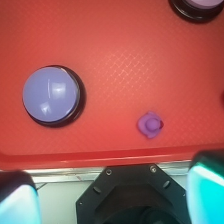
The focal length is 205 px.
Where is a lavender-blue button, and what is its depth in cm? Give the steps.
Location: (51, 93)
Edge pixels: (51, 67), (51, 125)
Apparent span = 125 - 67 = 58 px
Physical span: about 7.3 cm
Depth = focal length * physical span / apparent span = 205 * 7.3 / 58 = 25.8 cm
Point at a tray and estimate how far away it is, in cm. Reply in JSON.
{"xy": [113, 38], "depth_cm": 29.6}
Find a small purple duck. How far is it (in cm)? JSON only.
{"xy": [150, 124], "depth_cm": 26.4}
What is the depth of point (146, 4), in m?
0.30
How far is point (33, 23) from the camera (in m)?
0.29
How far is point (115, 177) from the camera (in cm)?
25.8
